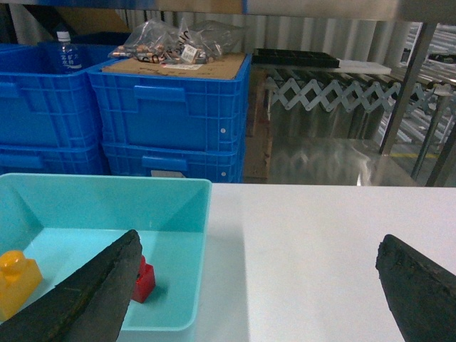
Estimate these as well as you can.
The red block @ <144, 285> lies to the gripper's left.
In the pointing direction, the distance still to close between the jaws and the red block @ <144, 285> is 16 centimetres.
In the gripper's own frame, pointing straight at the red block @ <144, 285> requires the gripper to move down.
